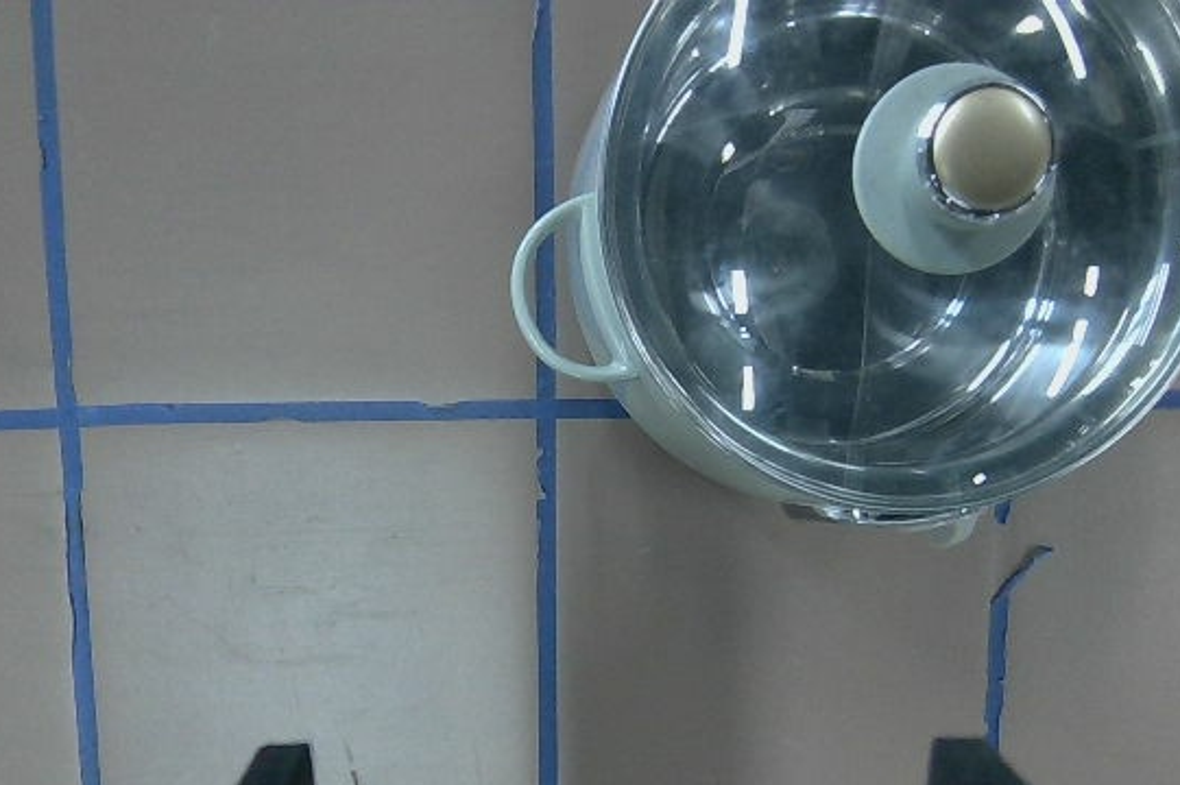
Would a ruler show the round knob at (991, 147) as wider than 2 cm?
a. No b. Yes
b.
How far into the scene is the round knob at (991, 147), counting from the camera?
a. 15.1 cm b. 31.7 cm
b.
